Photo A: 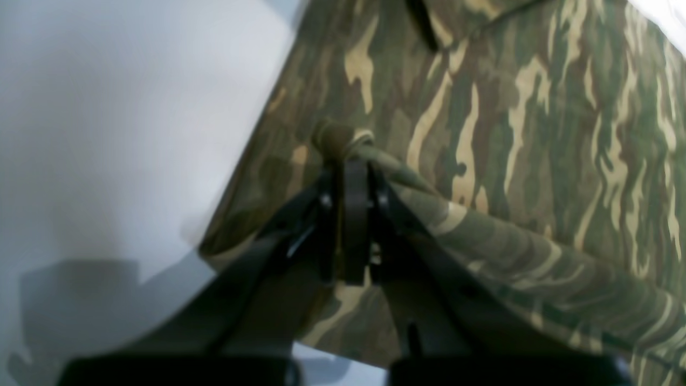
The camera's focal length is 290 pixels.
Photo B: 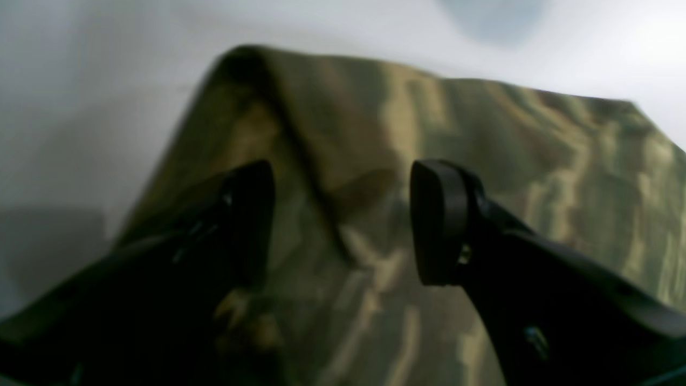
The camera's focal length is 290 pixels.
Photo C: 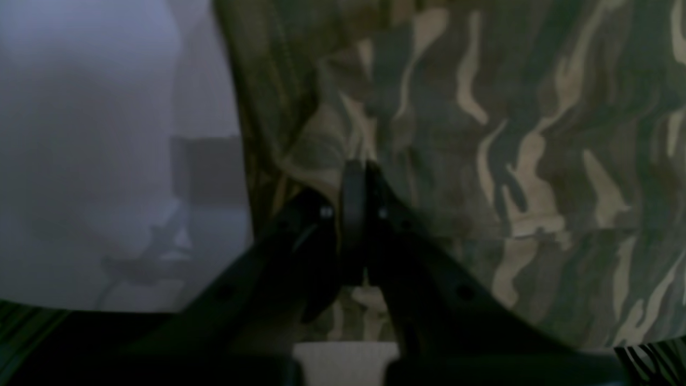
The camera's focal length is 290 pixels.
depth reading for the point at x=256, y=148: 141 millimeters
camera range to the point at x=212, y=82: 137 millimeters
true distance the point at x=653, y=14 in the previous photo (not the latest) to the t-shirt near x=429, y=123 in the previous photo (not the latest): 255 millimeters
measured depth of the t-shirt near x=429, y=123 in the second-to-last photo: 133 millimeters
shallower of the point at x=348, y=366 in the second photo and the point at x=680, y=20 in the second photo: the point at x=348, y=366 in the second photo
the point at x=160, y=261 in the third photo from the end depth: 136 millimeters
